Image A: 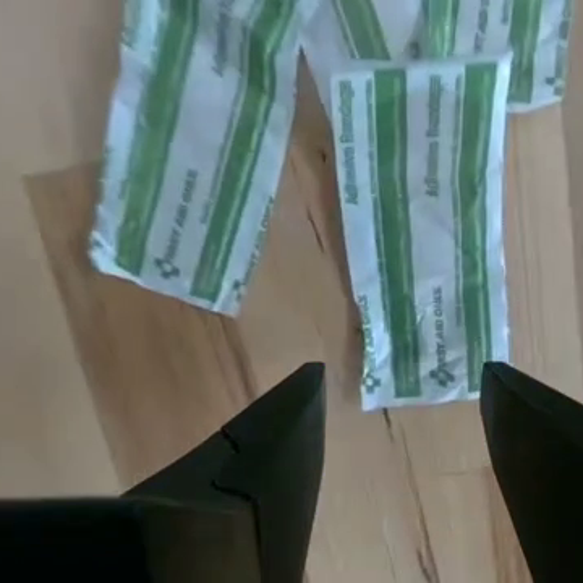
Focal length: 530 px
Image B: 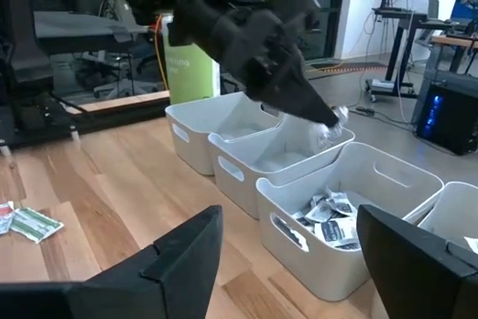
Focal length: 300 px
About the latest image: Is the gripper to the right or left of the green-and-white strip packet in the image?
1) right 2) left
1
